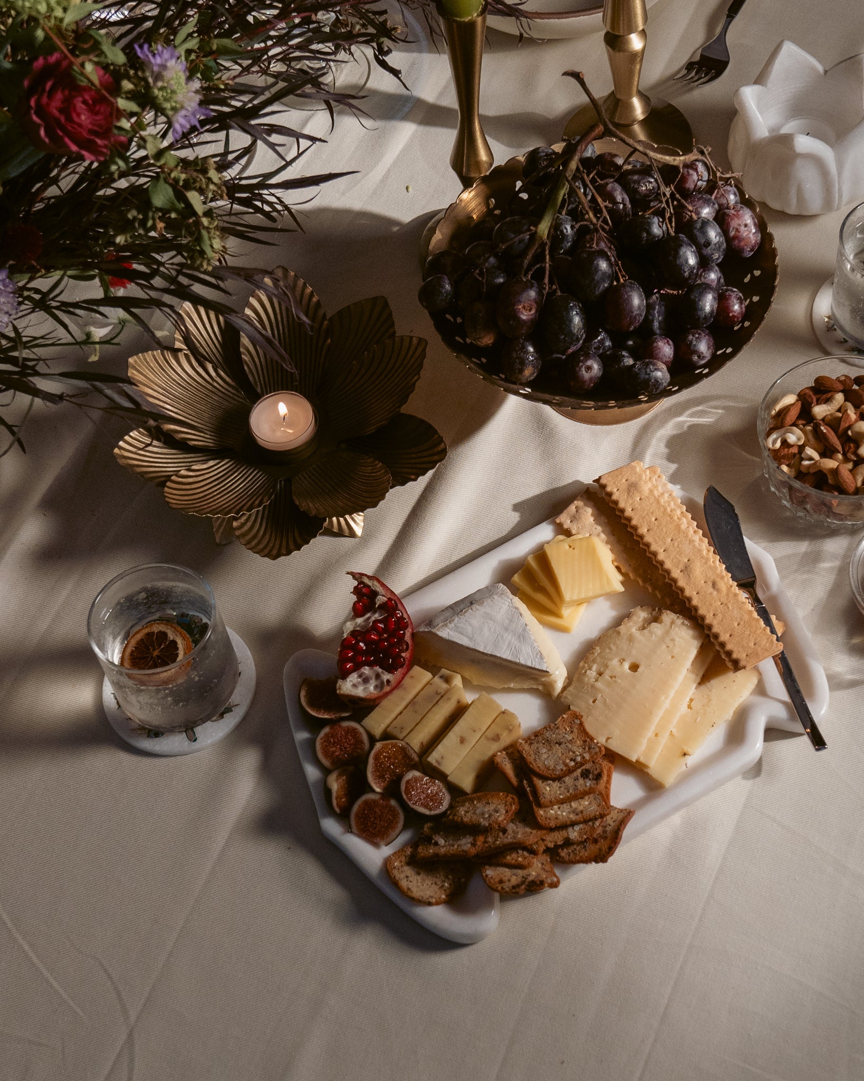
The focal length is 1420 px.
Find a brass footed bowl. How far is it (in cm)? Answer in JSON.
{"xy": [601, 409], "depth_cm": 95.2}
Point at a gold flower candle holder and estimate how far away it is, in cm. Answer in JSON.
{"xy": [274, 458], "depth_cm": 98.0}
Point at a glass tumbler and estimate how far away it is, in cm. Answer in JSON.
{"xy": [156, 637], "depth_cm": 94.9}
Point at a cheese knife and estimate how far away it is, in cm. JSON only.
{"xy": [746, 580], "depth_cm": 97.8}
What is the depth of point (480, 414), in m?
1.057
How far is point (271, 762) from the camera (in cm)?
96.4
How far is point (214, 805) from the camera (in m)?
0.953
